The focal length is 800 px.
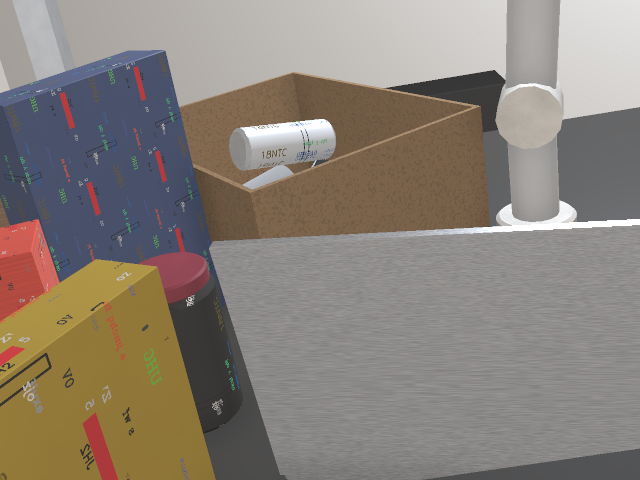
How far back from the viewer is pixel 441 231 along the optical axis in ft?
1.573

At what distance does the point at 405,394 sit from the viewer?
554 millimetres

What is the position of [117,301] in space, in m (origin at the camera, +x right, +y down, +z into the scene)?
(-0.130, 0.040, 0.513)

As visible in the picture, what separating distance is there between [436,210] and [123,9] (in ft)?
13.107

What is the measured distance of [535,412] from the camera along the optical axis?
0.540 meters

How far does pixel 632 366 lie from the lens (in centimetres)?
50.2

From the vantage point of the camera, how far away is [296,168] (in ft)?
4.101

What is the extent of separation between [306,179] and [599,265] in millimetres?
374

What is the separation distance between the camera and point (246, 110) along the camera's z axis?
1174mm

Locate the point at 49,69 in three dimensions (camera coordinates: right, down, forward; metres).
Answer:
(-1.128, -0.711, 3.319)

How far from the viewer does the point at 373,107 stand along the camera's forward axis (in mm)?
1056

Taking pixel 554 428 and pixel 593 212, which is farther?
pixel 593 212

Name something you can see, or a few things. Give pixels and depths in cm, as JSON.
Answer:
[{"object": "box", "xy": [103, 164], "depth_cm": 76.2}, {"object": "laptop", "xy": [439, 346], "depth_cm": 52.4}]

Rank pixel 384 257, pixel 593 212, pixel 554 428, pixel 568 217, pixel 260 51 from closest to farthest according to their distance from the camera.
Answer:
pixel 384 257 < pixel 554 428 < pixel 568 217 < pixel 593 212 < pixel 260 51

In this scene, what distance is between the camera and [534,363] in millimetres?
516

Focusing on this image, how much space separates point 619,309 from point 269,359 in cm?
23.5

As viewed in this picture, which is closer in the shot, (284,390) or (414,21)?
(284,390)

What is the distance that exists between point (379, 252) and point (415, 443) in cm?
16.9
